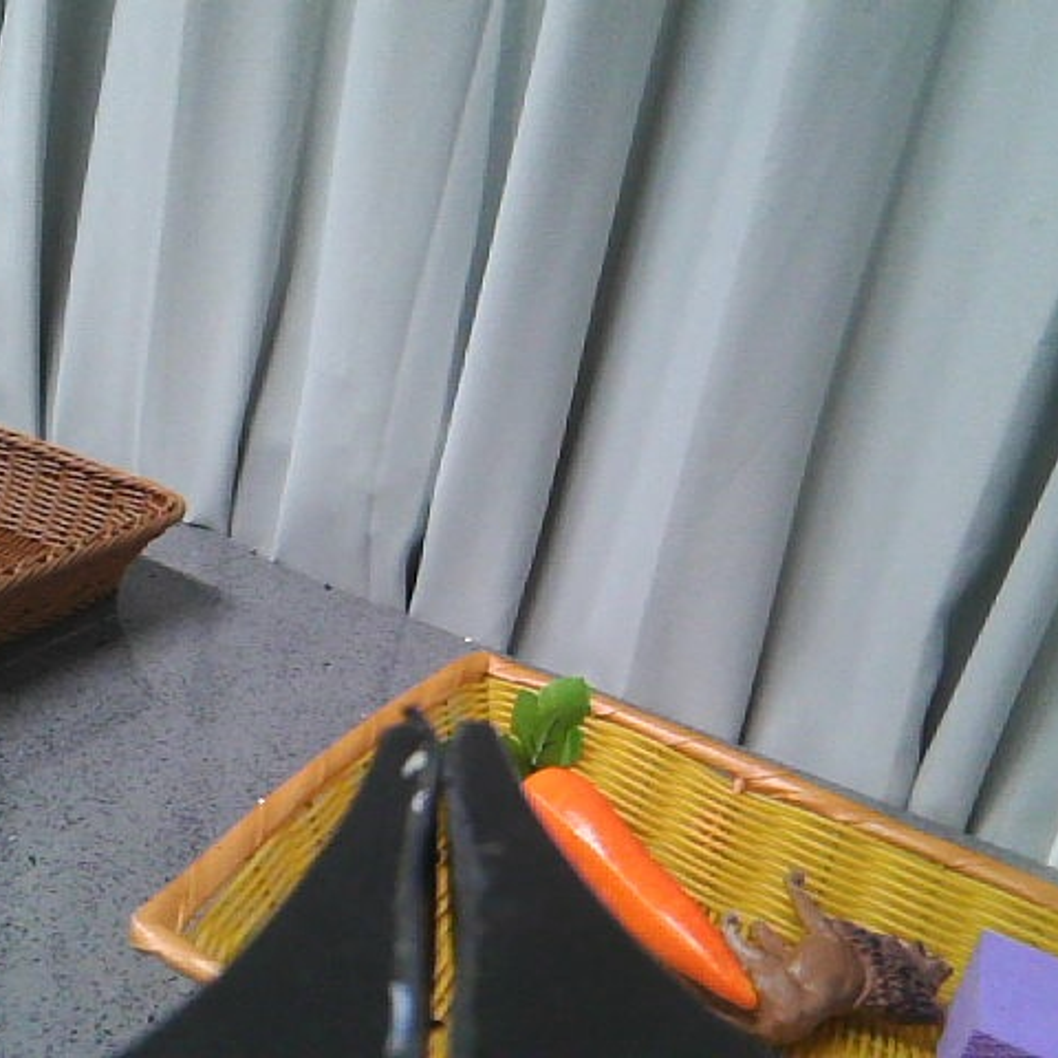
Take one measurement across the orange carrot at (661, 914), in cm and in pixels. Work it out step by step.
True span ≈ 13.8 cm
Opposite edges: (536, 771), (742, 1007)
Apparent span = √((742 - 536)² + (1007 - 771)²) = 313 px
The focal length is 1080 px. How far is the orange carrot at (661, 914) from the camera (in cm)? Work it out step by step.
Distance = focal length · true span / apparent span = 1080 · 13.8 / 313 = 47.6 cm
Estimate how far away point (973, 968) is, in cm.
43.7
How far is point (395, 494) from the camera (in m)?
0.76
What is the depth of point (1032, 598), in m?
0.61
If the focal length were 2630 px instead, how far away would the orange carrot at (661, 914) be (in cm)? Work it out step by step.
Distance = focal length · true span / apparent span = 2630 · 13.8 / 313 = 116.0 cm
